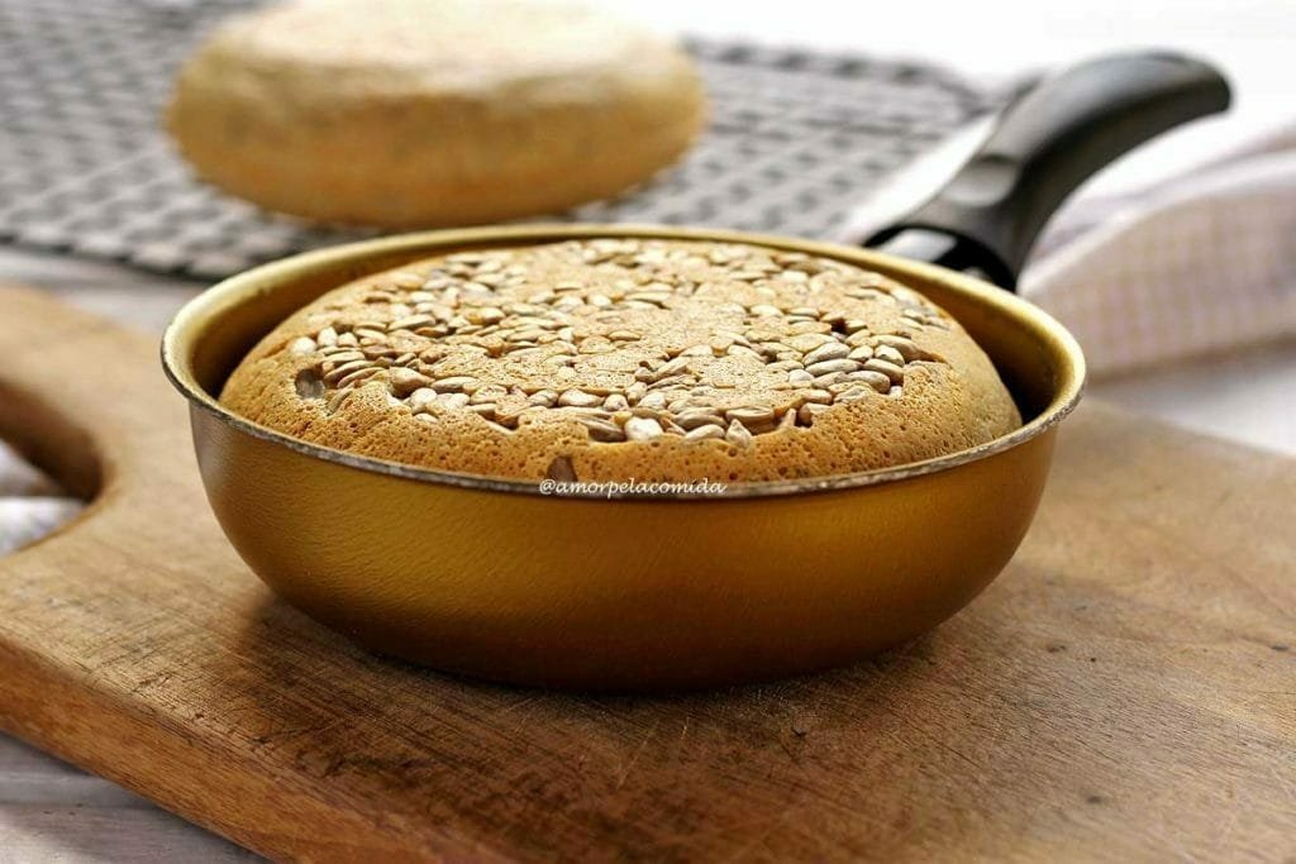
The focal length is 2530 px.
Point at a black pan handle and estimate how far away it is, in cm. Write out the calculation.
Location: (1051, 158)
Opposite edges: (906, 257), (1196, 60)
Span in the image = √((1196 - 906)² + (257 - 60)²) = 351 px
True span ≈ 8.8 cm
Distance from the camera = focal length × true span / span in the image = 2530 × 8.8 / 351 = 63.4 cm
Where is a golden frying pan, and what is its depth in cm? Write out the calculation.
Location: (684, 552)
Opposite edges: (271, 583), (1220, 109)
Span in the image = √((1220 - 271)² + (583 - 109)²) = 1061 px
True span ≈ 19.9 cm
Distance from the camera = focal length × true span / span in the image = 2530 × 19.9 / 1061 = 47.5 cm
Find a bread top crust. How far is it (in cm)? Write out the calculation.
Location: (624, 368)
Opposite edges: (248, 362), (1000, 381)
Span in the image = √((1000 - 248)² + (381 - 362)²) = 752 px
True span ≈ 14.9 cm
Distance from the camera = focal length × true span / span in the image = 2530 × 14.9 / 752 = 50.1 cm
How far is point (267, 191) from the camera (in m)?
0.854
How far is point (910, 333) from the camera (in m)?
0.518
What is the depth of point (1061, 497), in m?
0.593
